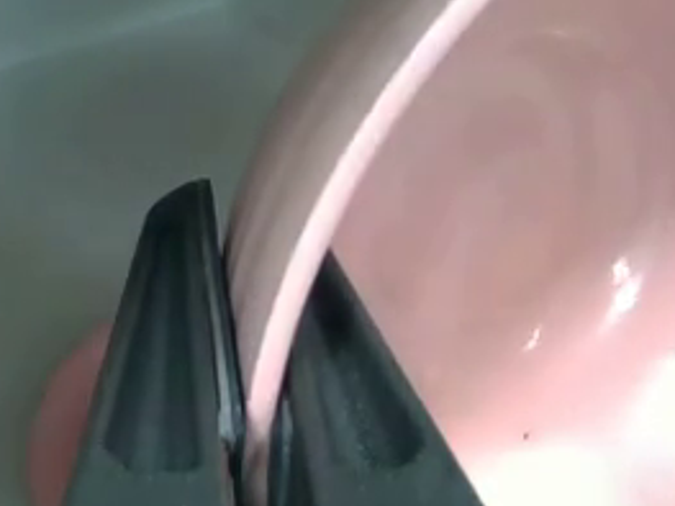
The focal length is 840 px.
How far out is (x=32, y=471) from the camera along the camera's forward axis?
307mm

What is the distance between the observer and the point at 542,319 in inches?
6.94

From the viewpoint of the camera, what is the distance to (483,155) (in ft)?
0.51

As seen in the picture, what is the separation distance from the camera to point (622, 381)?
0.18m

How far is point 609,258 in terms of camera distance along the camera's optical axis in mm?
177

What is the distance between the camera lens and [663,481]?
7.04 inches

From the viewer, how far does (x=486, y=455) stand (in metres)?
0.18

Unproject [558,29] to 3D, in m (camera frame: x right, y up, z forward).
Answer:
(0.035, 0.036, 0.147)

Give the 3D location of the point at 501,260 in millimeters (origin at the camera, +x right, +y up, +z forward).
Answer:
(30, -2, 168)

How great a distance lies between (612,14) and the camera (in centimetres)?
14.8

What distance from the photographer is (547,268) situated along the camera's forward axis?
0.17m

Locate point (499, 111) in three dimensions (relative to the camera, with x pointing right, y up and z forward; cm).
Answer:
(2.7, 2.4, 15.4)
